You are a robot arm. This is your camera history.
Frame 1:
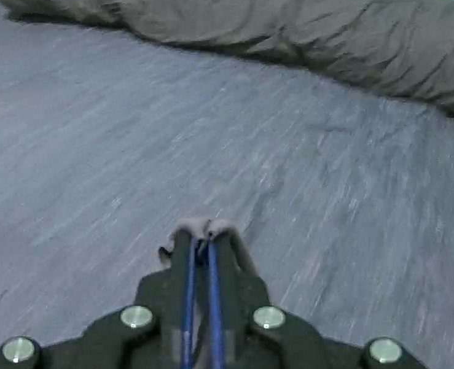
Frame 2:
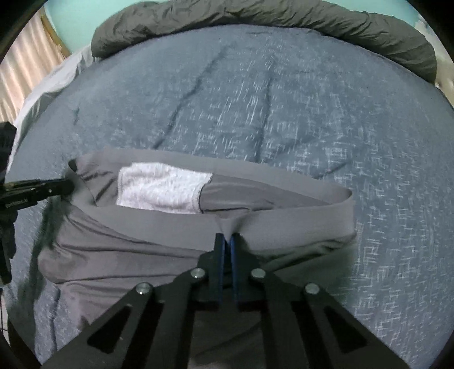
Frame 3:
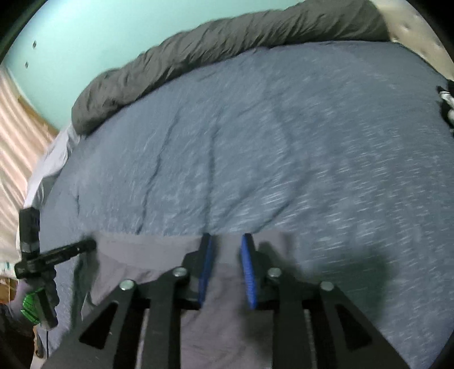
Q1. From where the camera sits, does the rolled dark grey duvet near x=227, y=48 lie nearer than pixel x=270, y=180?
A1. No.

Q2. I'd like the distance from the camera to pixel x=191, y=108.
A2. About 37.0 centimeters.

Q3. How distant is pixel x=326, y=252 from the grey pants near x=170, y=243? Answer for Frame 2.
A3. About 12.0 centimeters.

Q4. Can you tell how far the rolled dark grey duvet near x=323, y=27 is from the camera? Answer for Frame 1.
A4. About 65.0 centimeters.

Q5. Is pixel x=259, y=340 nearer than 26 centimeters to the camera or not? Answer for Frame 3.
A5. Yes.

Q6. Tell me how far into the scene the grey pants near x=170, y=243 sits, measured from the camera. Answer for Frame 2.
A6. About 12.4 centimeters.

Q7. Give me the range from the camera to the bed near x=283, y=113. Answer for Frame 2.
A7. About 17.5 centimeters.

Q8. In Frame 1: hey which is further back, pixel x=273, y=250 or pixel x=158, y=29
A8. Pixel x=158, y=29.

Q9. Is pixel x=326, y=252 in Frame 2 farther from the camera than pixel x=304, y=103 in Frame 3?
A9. No.

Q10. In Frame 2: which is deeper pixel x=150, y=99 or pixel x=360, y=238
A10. Pixel x=150, y=99.

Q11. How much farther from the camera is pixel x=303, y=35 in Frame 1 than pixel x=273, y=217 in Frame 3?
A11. 49.0 centimeters.

